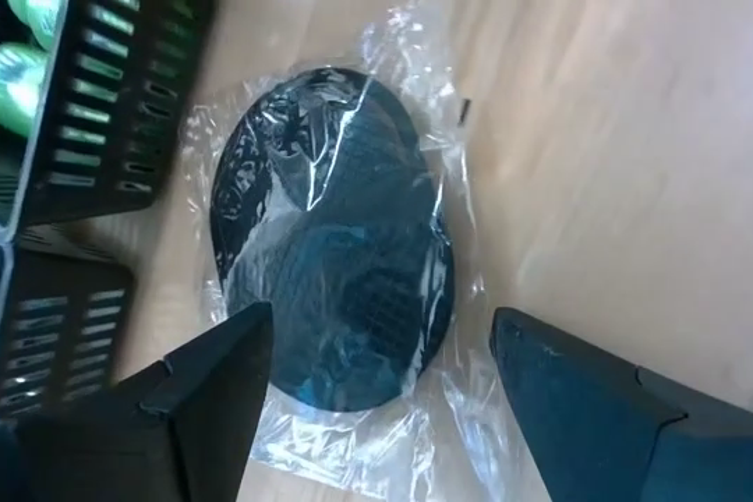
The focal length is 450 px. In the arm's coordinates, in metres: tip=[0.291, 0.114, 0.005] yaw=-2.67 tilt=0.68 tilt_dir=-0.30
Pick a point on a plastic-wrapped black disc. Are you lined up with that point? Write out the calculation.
Plastic-wrapped black disc: pixel (329, 265)
Spot straight below the gripper: (386, 333)
Gap right in the image ≈ -0.012 m
Gap up in the image ≈ 0.016 m
Image right, in the arm's axes = (cos(yaw), sin(yaw)) = (cos(-2.67), sin(-2.67)) = (-0.891, -0.454)
Image up, in the arm's axes = (-sin(yaw), cos(yaw)) = (0.454, -0.891)
Move = gap right · image right + gap up · image up = -0.012 · (-0.891, -0.454) + 0.016 · (0.454, -0.891) = (0.018, -0.009) m
New position = tip + move = (0.291, 0.114) + (0.018, -0.009) = (0.309, 0.105) m
Length of the move = √(0.018² + (-0.009)²) = 0.02012 m
Lined up (within 0.02 m)? 0.02012 ≥ 0.02, so no
